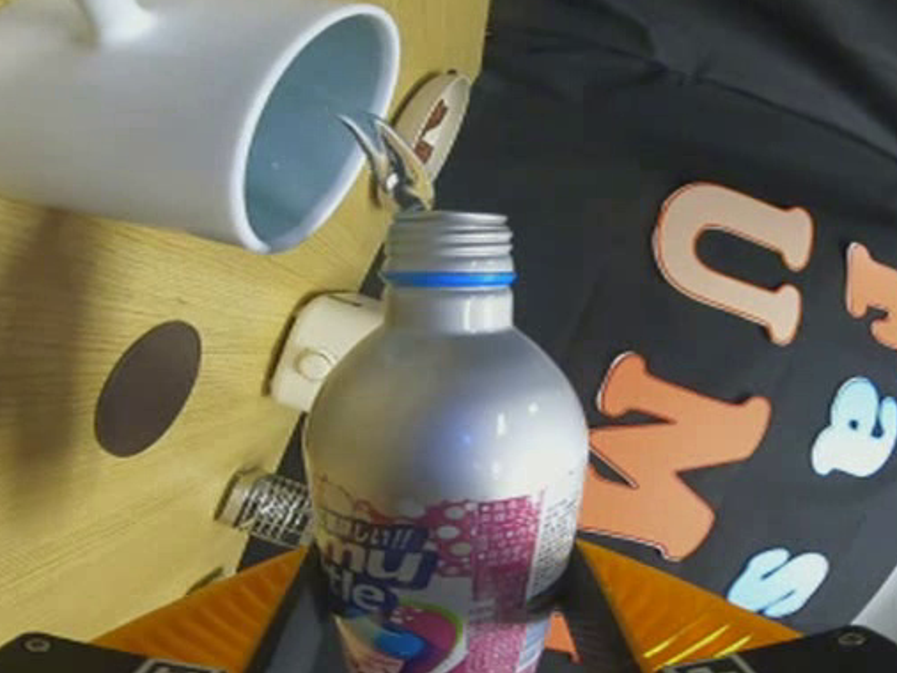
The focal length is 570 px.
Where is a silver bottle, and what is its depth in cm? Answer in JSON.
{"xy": [449, 420], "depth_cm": 10.7}
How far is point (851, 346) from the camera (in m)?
0.686
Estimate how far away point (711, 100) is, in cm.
69.0
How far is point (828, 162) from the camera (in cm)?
67.7
